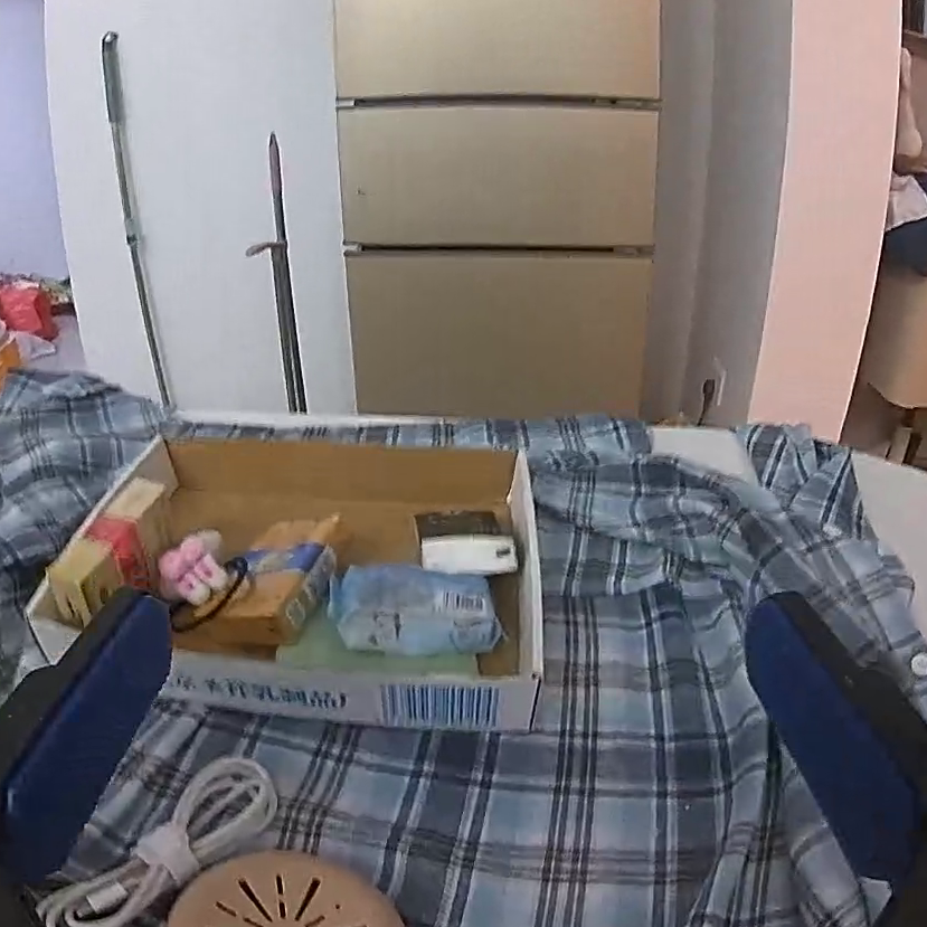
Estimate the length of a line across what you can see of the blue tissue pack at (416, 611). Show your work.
Physical span ≈ 7.8 cm
Edges: (325, 611), (495, 611)
Span in the image = 495 - 325 = 170 px
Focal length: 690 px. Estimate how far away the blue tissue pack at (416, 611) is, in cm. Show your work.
Depth = focal length · physical span / span in the image = 690 · 7.8 / 170 = 31.7 cm
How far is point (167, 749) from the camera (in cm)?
25.4
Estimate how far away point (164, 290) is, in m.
1.71
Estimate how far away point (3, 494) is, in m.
0.39
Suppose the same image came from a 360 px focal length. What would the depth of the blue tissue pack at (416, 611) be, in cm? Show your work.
Depth = focal length · physical span / span in the image = 360 · 7.8 / 170 = 16.5 cm
